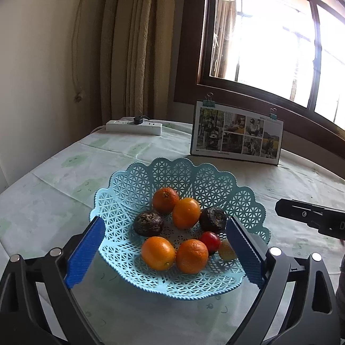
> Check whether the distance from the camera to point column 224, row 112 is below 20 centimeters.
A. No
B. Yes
A
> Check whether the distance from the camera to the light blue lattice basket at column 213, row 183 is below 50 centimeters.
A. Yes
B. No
A
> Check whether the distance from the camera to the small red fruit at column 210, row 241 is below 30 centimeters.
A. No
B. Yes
B
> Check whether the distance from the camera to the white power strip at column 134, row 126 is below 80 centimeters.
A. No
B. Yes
B
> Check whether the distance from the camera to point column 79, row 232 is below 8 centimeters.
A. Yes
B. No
B
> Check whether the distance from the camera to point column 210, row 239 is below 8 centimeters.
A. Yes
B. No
B
